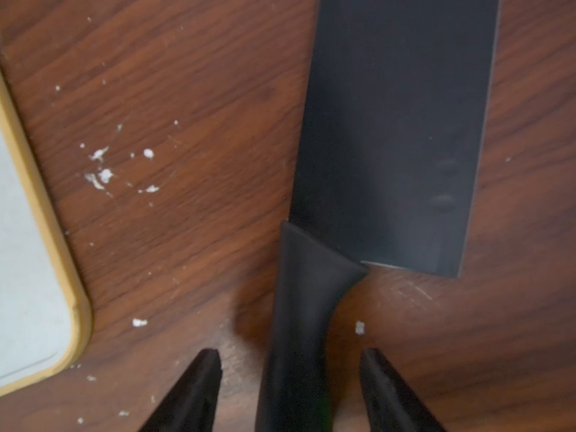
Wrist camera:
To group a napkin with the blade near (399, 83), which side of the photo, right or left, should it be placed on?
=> right
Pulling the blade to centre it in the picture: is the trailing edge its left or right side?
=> right
